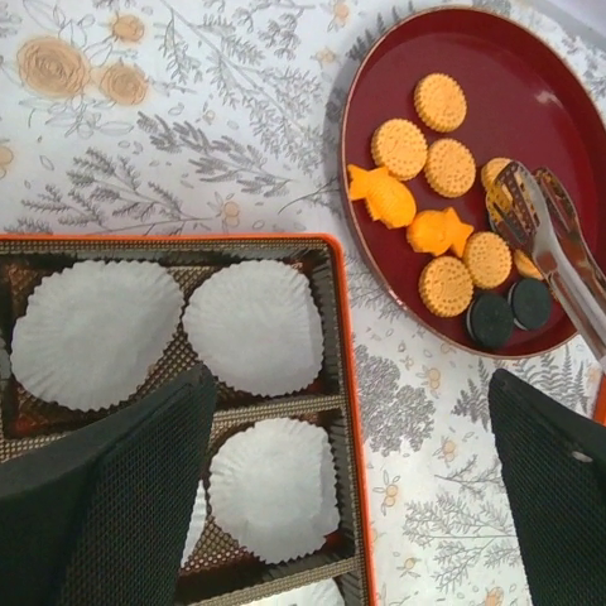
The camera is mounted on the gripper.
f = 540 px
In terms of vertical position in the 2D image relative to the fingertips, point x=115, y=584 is further down.
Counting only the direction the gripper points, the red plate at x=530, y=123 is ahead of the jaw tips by 38.3 cm.
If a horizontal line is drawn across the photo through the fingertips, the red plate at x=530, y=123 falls above it.
